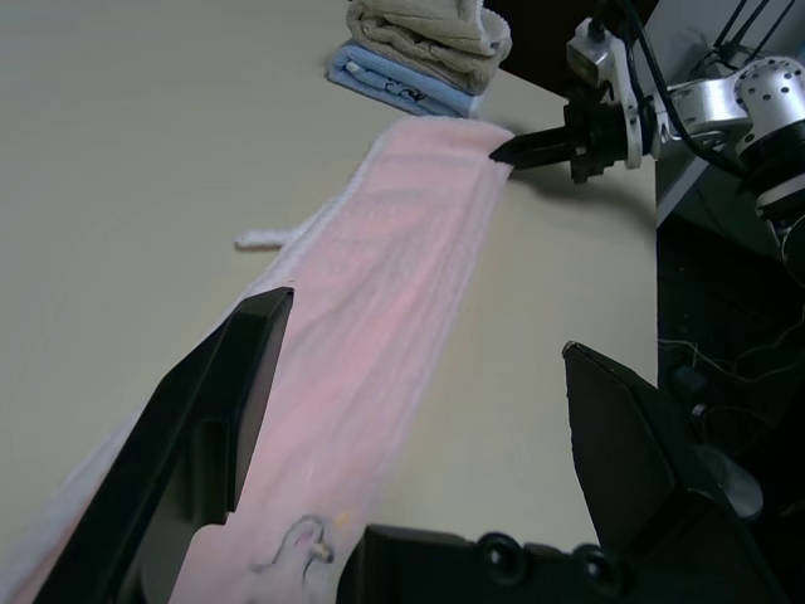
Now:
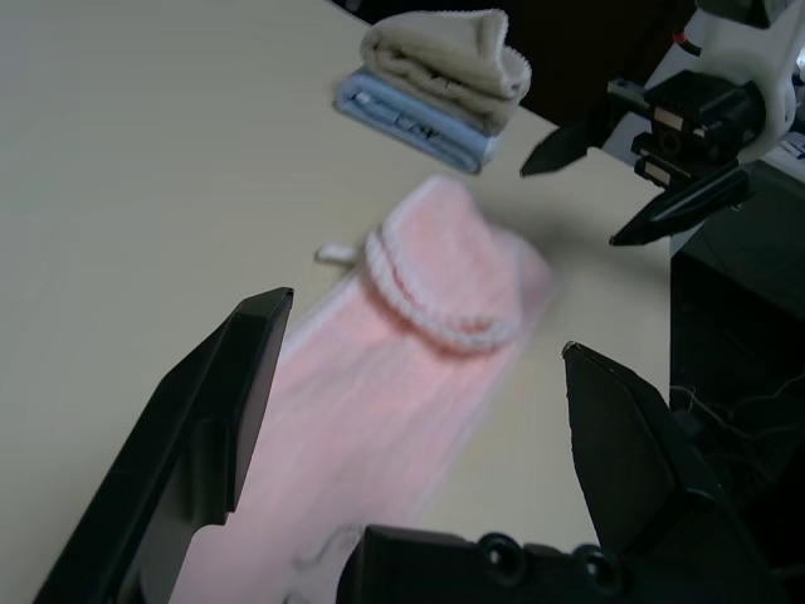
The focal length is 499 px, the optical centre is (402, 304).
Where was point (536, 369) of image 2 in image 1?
[529, 295]
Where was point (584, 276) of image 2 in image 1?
[571, 217]
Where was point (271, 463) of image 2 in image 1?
[297, 375]
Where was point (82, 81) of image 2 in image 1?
[93, 66]
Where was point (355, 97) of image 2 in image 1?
[345, 67]
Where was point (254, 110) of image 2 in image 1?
[252, 84]
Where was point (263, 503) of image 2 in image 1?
[293, 406]
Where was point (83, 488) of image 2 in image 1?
[139, 399]
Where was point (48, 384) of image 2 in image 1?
[98, 319]
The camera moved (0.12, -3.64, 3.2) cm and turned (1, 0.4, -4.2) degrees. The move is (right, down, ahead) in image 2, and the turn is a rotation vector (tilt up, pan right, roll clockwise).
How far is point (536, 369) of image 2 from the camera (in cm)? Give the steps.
In image 1: (529, 295)
Lens distortion: small
Without the rotation = (529, 295) rotated by (-1, -0.4, 4.2) degrees = (525, 313)
Shift in y = 313 - 369 = -56 px
Pixels from centre = 313 - 304 = 9 px
Depth = (focal length × move down - pixels from centre × move ahead) / shift = (499 × (-3.64) - 9 × 3.2) / (-56) = (-1816.36 - 28.8) / (-56) = -1845.16 / (-56) = 32.9 cm
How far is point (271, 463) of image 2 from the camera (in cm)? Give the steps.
In image 1: (297, 375)
Lens distortion: small
Without the rotation = (297, 375) rotated by (-1, -0.4, 4.2) degrees = (288, 376)
Shift in y = 376 - 463 = -87 px
Pixels from centre = 376 - 304 = 72 px
Depth = (focal length × move down - pixels from centre × move ahead) / shift = (499 × (-3.64) - 72 × 3.2) / (-87) = (-1816.36 - 230.4) / (-87) = -2046.76 / (-87) = 23.5 cm
